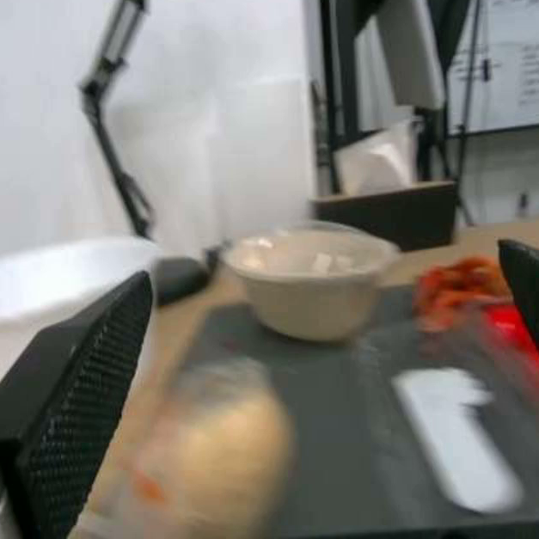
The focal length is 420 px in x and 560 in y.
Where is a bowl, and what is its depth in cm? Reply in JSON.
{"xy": [309, 283], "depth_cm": 39.1}
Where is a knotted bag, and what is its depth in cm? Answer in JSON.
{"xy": [219, 444], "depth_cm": 21.2}
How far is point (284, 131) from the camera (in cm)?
72.1
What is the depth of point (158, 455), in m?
0.203
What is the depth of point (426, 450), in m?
0.270
